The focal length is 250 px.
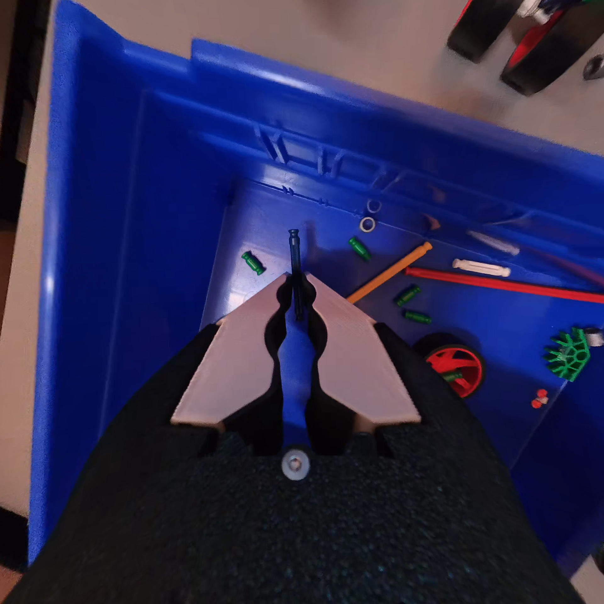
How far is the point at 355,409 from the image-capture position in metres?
0.065

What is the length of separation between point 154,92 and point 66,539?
12.2 cm

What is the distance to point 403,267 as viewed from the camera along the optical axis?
0.162 meters

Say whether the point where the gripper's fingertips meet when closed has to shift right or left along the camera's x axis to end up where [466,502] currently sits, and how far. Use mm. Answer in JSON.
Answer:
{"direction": "right", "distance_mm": 31}

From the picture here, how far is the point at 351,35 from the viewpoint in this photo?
0.470ft

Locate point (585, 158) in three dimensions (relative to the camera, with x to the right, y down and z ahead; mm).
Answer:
(69, -35, 62)

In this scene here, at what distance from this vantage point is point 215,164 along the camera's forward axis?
0.459 feet

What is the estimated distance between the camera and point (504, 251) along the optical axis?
146 millimetres

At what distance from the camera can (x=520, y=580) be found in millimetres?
38

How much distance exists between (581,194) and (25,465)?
418 mm

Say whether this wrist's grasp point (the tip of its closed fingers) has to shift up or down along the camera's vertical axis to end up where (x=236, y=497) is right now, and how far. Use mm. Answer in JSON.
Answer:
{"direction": "down", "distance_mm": 51}

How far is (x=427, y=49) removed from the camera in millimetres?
142

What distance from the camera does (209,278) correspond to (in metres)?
0.178

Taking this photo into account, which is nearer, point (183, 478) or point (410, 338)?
point (183, 478)

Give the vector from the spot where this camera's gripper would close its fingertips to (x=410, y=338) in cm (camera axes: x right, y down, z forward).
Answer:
(7.7, 4.1, 2.8)

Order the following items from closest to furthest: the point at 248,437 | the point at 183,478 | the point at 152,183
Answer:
the point at 183,478
the point at 248,437
the point at 152,183

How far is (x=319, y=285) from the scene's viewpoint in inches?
4.70

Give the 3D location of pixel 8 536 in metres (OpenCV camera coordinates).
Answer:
(-0.285, 0.228, 0.246)

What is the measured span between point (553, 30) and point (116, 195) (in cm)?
19.0

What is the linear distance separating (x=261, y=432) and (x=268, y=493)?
27 mm

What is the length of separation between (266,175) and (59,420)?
144 millimetres

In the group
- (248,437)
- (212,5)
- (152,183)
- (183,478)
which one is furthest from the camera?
(212,5)

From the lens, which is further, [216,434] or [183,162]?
[183,162]

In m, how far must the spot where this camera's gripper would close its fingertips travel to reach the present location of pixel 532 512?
0.225

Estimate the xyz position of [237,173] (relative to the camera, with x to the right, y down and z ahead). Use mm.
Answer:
(-39, -79, 156)

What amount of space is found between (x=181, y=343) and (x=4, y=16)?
22.5 centimetres

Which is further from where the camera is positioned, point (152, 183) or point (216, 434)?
point (152, 183)
